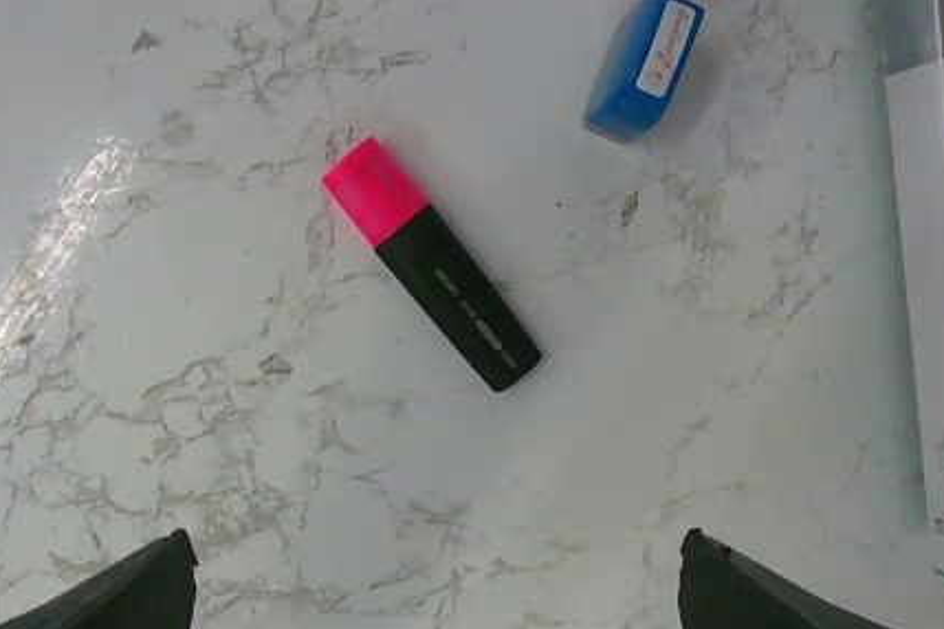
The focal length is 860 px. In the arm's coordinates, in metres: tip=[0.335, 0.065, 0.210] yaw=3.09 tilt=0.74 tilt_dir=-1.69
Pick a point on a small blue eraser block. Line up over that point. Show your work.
Small blue eraser block: at (652, 47)
Going straight down, the gripper lands at: (405, 426)
Gap right in the image ≈ 0.080 m
Gap up in the image ≈ 0.129 m
Image right, in the arm's axes = (cos(yaw), sin(yaw)) = (cos(3.09), sin(3.09)) = (-0.999, 0.052)
Image up, in the arm's axes = (-sin(yaw), cos(yaw)) = (-0.052, -0.999)
Move = gap right * image right + gap up * image up = 0.080 * (-0.999, 0.052) + 0.129 * (-0.052, -0.999) = (-0.087, -0.125) m
New position = tip + move = (0.335, 0.065) + (-0.087, -0.125) = (0.248, -0.060) m
Length of the move = sqrt((-0.087)^2 + (-0.125)^2) = 0.152 m
Lined up before moving (within 0.02 m)? 0.152 >= 0.02, so no
